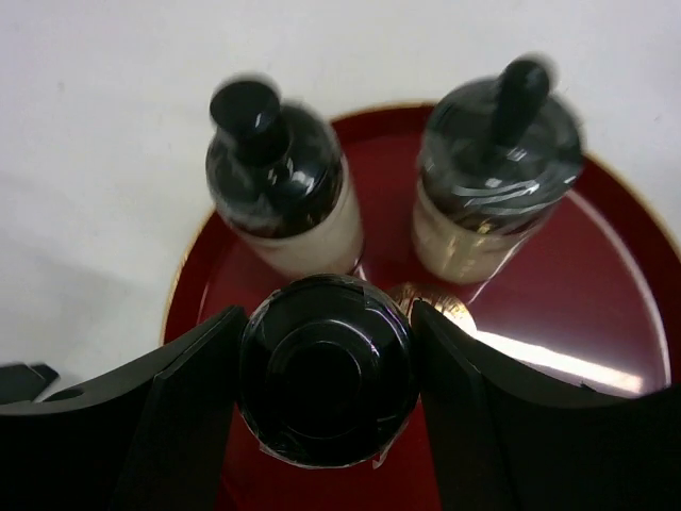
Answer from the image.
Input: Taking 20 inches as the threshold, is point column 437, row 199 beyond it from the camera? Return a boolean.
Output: False
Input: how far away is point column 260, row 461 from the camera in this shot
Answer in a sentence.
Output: It's 9.7 inches away.
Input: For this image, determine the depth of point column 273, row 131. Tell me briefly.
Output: Roughly 5.8 inches from the viewpoint.
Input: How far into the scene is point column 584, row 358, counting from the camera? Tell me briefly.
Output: About 9.4 inches.
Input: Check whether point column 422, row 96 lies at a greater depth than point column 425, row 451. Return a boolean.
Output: True
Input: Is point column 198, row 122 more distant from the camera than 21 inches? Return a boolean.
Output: False
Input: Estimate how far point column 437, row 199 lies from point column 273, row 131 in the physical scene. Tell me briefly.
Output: 2.7 inches
